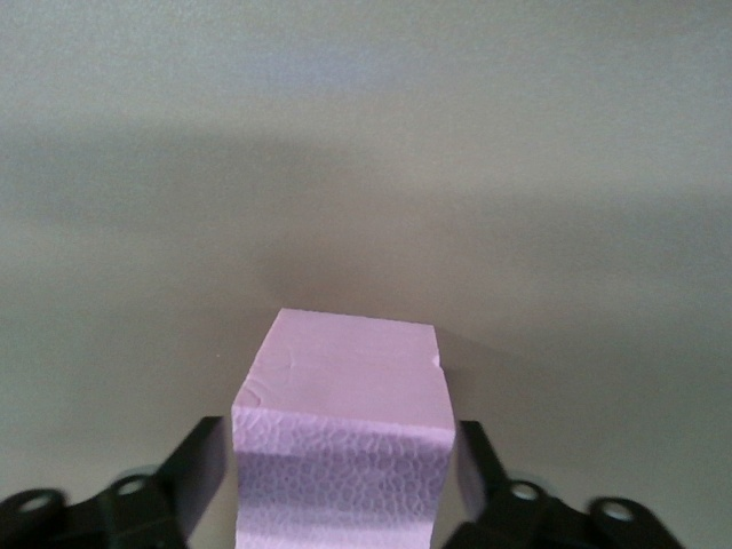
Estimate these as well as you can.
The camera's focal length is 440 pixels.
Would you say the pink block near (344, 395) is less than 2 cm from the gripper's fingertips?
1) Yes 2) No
2
